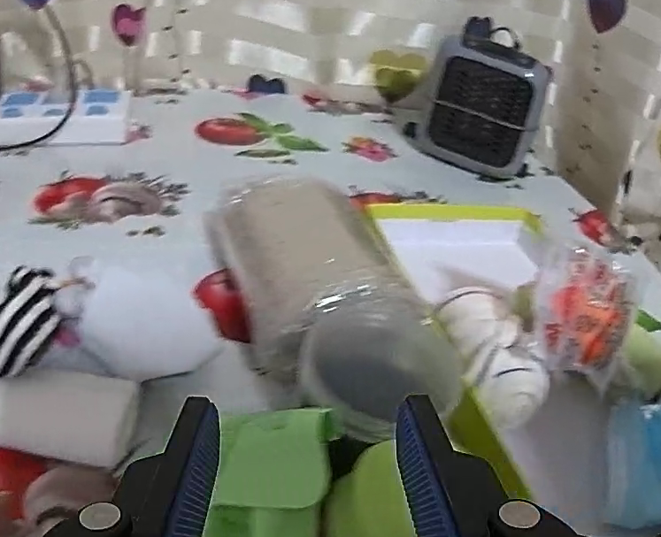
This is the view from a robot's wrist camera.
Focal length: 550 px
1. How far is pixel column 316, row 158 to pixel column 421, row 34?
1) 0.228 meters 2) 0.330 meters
1
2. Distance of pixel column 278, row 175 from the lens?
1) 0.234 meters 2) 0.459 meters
2
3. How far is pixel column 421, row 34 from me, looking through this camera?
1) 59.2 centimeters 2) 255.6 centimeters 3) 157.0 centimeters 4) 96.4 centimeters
1
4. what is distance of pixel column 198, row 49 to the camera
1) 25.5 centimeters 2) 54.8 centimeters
2
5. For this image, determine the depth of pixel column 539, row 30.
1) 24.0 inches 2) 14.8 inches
1
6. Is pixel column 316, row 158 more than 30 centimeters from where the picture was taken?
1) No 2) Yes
2
